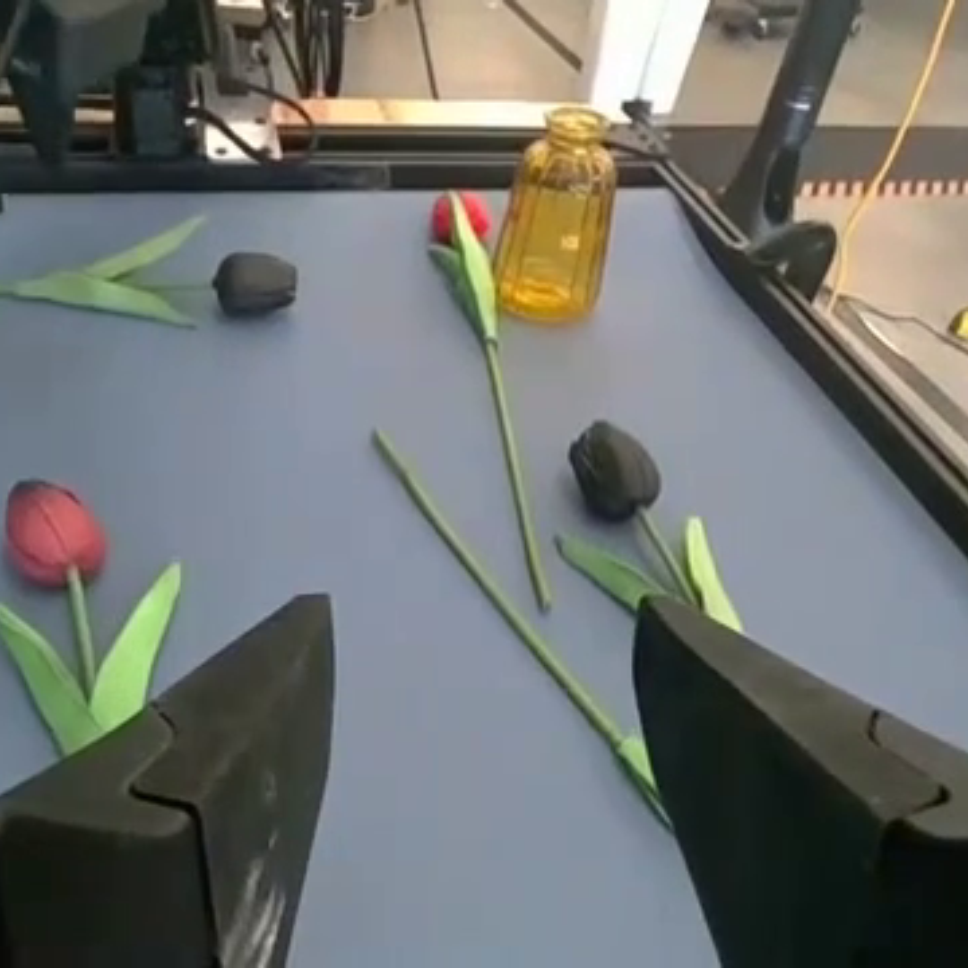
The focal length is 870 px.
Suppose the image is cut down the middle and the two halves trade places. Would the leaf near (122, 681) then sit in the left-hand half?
no
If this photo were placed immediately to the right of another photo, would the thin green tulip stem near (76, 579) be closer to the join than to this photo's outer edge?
yes
